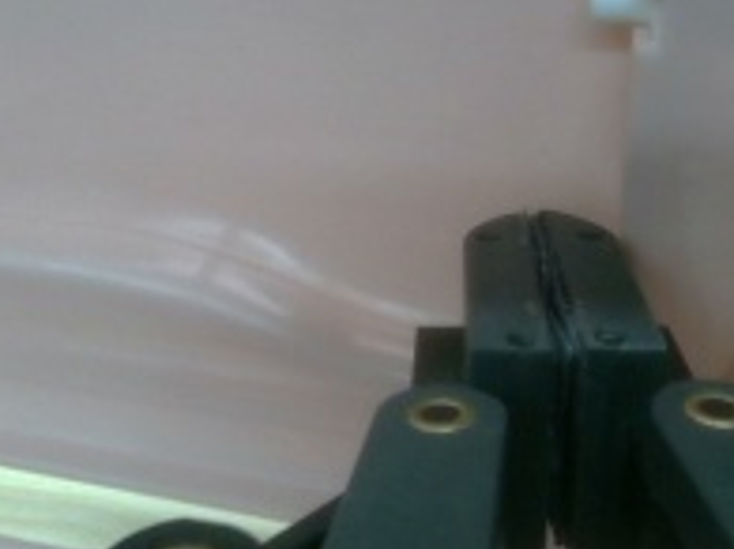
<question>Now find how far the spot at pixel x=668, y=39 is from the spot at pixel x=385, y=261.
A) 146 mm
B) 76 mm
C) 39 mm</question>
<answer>B</answer>
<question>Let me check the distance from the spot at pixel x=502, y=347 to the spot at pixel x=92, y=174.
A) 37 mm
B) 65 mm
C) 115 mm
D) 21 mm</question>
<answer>C</answer>
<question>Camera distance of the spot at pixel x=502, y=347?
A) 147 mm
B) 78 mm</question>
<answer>B</answer>
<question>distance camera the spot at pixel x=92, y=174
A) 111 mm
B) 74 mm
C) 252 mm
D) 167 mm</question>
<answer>D</answer>
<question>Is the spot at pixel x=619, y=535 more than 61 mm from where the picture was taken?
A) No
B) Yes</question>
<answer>B</answer>
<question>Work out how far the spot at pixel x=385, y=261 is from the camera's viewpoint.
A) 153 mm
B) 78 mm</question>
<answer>A</answer>
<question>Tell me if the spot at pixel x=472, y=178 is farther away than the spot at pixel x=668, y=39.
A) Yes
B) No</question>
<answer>A</answer>
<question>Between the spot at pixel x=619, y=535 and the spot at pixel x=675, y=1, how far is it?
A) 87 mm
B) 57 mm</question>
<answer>B</answer>
